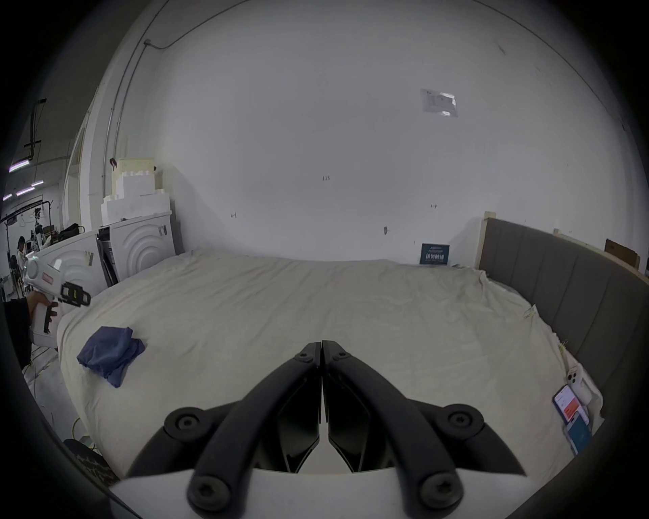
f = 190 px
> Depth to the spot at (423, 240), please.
I'd estimate 41.5 in.
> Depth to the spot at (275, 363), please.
I'd estimate 16.2 in.
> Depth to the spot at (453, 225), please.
I'd estimate 38.8 in.
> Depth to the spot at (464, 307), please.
I'd estimate 22.8 in.
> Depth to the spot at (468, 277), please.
I'd estimate 31.2 in.
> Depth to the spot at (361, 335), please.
I'd estimate 20.1 in.
